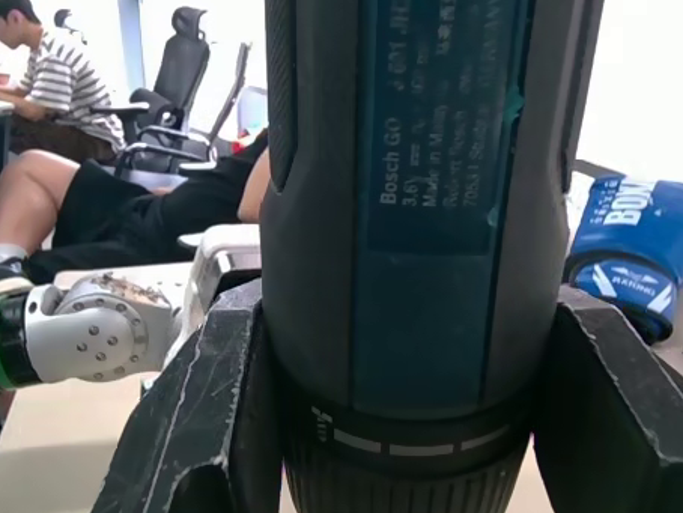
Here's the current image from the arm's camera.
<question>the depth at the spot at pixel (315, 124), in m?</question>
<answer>It's roughly 0.060 meters from the lens.</answer>
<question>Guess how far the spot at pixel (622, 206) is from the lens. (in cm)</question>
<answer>Roughly 67.7 centimeters from the viewpoint.</answer>
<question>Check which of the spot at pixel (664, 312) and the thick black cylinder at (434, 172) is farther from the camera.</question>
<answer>It would be the spot at pixel (664, 312).</answer>
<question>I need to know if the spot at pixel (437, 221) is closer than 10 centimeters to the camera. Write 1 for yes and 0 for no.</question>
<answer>1</answer>
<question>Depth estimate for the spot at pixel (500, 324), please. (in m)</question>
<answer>Depth: 0.066 meters.</answer>
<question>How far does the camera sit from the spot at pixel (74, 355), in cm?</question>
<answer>Looks like 34.2 centimeters.</answer>
